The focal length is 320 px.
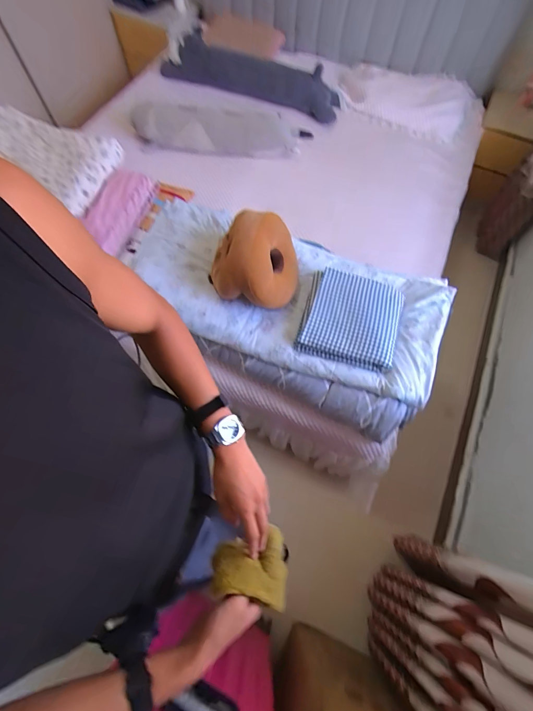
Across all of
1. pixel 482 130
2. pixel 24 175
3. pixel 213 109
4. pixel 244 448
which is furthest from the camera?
pixel 482 130

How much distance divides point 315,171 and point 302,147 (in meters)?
0.140

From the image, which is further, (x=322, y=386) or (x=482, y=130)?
(x=482, y=130)

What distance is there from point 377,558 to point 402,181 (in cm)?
185.8

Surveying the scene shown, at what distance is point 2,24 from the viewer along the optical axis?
5.055 ft

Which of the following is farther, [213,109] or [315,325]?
[213,109]

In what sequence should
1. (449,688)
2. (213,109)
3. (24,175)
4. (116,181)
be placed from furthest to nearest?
(213,109), (116,181), (449,688), (24,175)

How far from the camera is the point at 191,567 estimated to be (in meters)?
0.647

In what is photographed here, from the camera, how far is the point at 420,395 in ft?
3.194

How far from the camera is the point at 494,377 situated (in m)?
1.616

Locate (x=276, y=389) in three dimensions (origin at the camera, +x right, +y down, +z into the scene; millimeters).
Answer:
(36, 126, 1197)

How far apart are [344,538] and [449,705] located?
92.6 cm

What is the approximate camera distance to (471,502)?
1.443 metres

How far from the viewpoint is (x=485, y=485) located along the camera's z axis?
4.716 feet

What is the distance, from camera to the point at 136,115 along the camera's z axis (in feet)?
4.979

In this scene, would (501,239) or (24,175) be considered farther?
(501,239)

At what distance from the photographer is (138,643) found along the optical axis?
41.0cm

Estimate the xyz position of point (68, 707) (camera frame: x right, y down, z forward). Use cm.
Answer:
(-21.6, 38.3, 35.4)

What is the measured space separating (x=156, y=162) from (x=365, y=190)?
3.441 ft

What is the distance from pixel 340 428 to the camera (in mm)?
1162

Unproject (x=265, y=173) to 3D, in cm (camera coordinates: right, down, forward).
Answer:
(-0.4, -89.8, 159.8)

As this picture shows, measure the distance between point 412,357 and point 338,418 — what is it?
0.311m

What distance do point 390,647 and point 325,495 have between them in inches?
29.25
